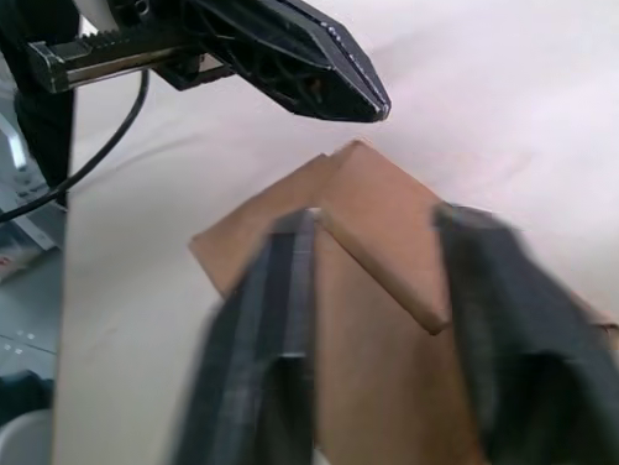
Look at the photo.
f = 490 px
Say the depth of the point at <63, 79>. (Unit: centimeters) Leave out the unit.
14.0
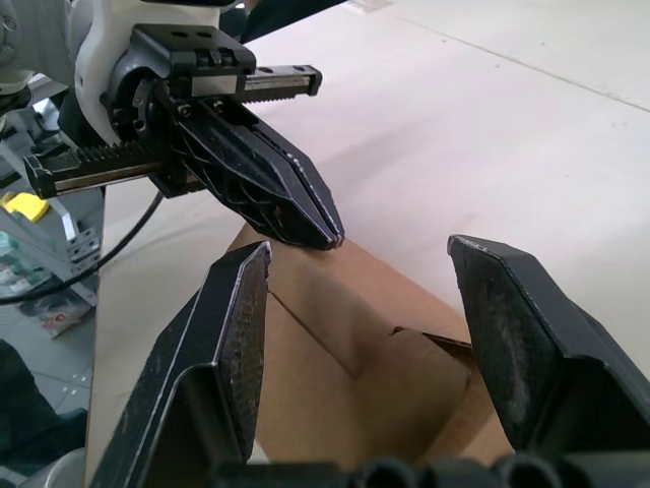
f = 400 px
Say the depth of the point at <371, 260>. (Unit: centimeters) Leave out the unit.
13.5
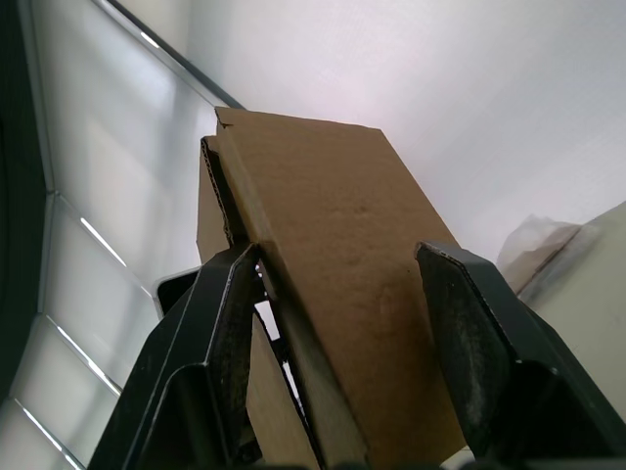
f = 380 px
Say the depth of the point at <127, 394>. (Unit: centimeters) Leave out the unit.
6.1
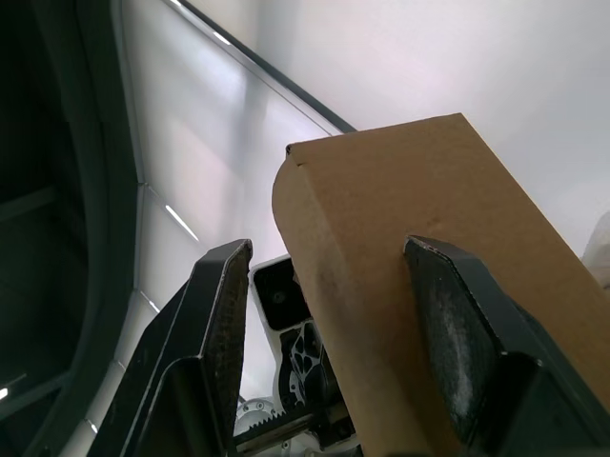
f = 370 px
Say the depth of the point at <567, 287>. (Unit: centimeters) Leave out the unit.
10.5
